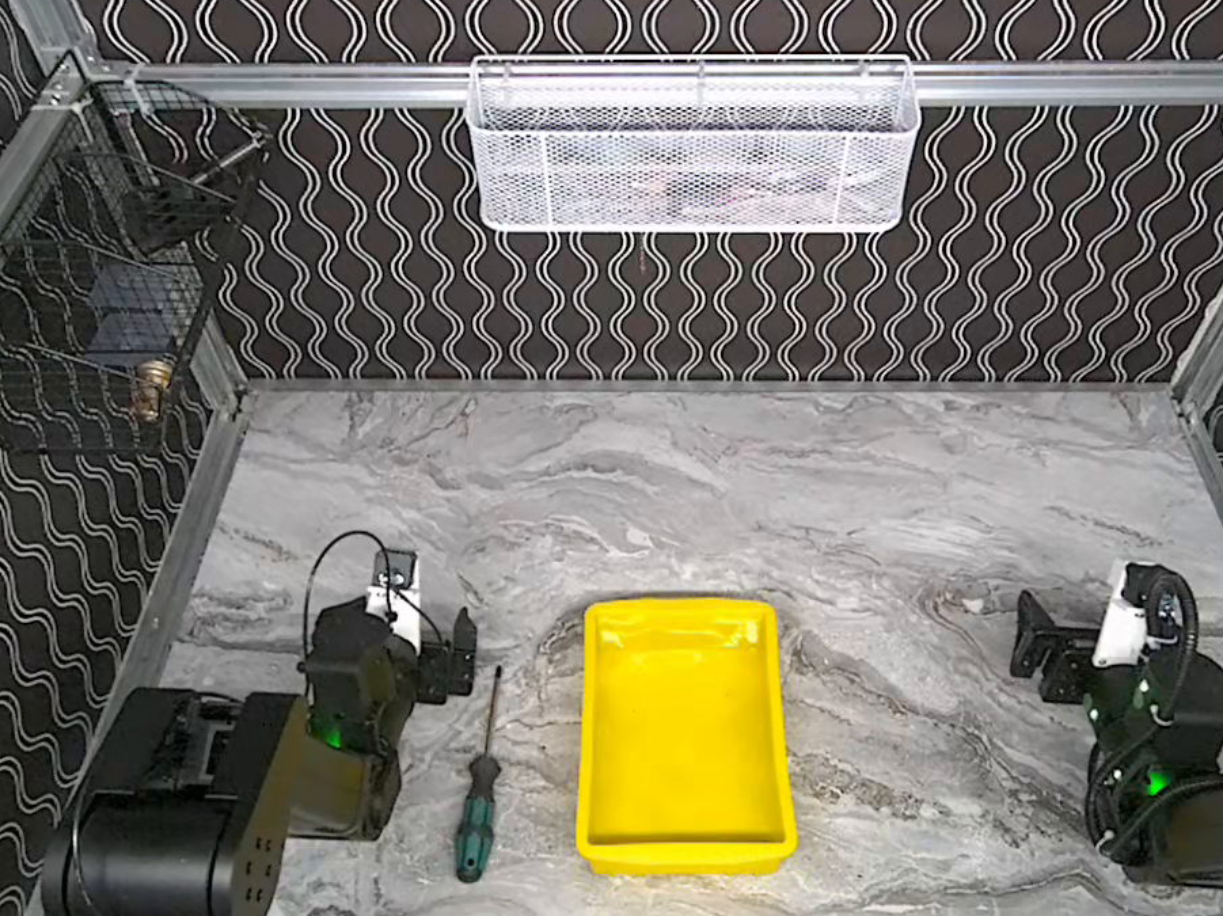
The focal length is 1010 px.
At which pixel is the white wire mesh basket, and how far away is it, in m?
(699, 152), 0.620 m
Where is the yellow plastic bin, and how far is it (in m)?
(687, 752), 0.927 m
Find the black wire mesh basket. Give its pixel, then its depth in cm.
(94, 297), 92.5 cm
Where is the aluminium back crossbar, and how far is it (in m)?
(113, 87), 0.930 m
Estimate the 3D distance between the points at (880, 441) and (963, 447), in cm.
9.6
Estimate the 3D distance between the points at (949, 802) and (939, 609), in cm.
20.5
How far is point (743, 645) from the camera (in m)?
1.000
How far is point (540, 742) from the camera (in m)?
0.945
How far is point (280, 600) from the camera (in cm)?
104.3
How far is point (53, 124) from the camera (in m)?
0.883
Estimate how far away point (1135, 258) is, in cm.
112.8
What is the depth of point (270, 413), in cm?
121.4
